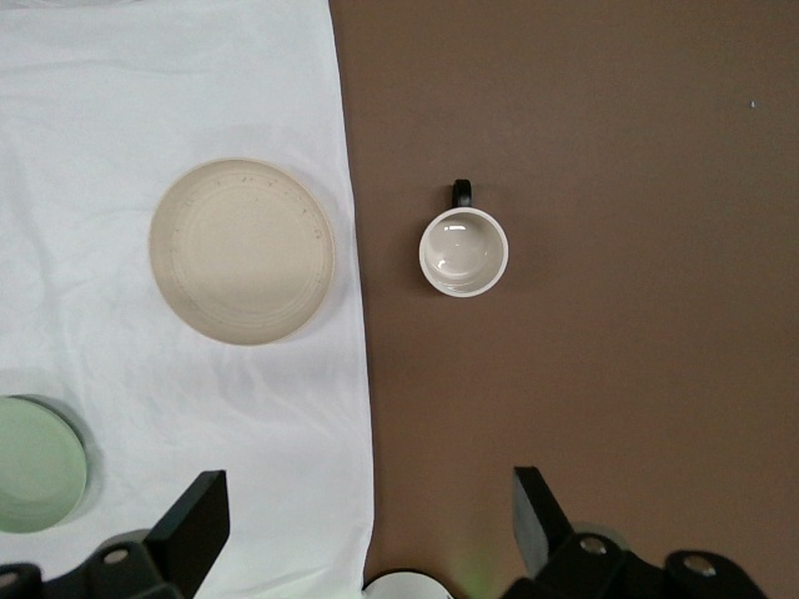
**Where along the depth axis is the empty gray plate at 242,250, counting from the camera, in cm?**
About 59.6 cm.

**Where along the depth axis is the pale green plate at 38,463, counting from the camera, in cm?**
About 66.2 cm.

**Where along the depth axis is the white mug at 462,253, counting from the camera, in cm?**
About 59.5 cm.

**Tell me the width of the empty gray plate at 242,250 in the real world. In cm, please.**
I'd estimate 22.6 cm.

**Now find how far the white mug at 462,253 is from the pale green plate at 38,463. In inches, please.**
Just about 25.5 in.

